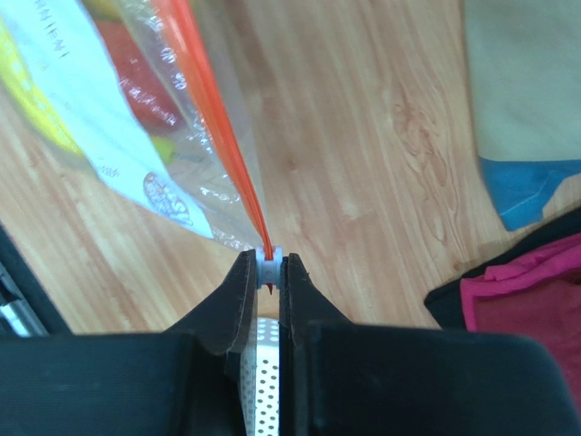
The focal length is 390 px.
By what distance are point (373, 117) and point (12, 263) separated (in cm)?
35.3

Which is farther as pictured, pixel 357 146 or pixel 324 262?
pixel 324 262

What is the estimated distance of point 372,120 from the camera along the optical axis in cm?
32.8

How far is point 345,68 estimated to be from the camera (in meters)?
0.314

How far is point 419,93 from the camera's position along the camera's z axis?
0.324 m

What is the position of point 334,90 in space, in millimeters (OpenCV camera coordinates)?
(36, -103, 318)

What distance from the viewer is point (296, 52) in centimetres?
30.7

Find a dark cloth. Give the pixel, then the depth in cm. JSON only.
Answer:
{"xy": [575, 214], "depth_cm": 35.8}

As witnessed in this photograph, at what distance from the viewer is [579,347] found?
36.4 centimetres

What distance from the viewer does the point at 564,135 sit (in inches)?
10.46

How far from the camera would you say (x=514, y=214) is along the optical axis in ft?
1.148

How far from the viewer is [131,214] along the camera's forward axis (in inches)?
13.31

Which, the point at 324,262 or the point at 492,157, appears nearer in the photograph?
the point at 492,157

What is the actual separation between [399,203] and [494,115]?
0.100m

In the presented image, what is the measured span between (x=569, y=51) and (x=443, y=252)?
186 mm

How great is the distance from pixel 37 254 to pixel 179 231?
0.442 feet

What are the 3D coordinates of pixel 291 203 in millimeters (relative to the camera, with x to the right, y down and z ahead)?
(0, -13, 345)

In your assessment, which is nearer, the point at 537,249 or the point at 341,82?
the point at 341,82
